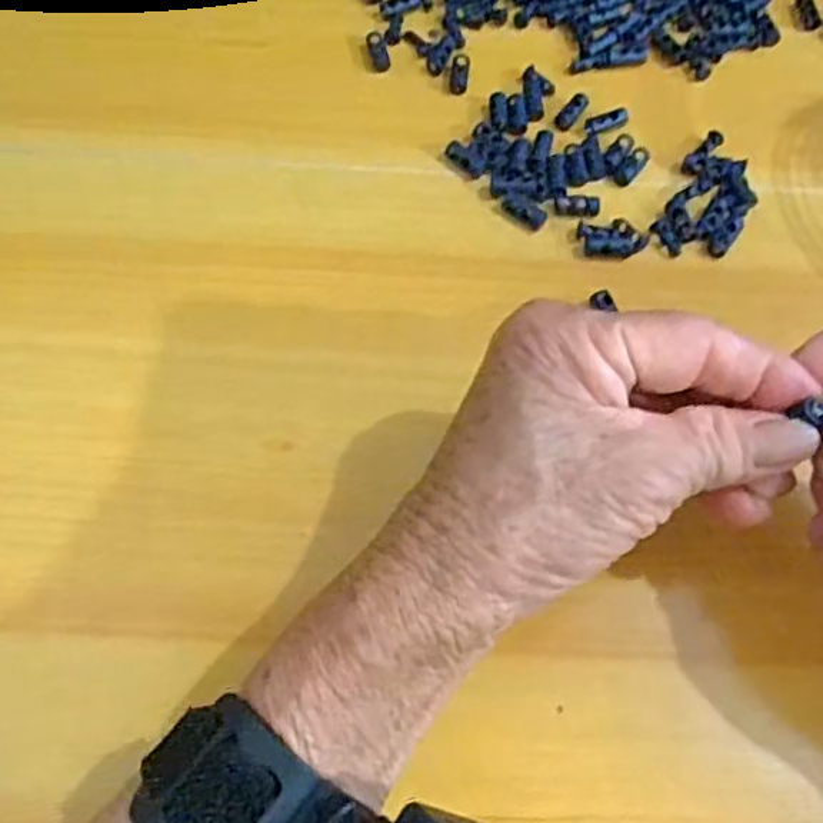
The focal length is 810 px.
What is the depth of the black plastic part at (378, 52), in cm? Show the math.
Endpoints: (373, 31), (383, 73)
Real span: about 1.9 cm
Span in pixels = sqrt((383 - 373)^2 + (73 - 31)^2) = 43 px
Depth = focal length * real span / span in pixels = 810 * 1.9 / 43 = 35.8 cm
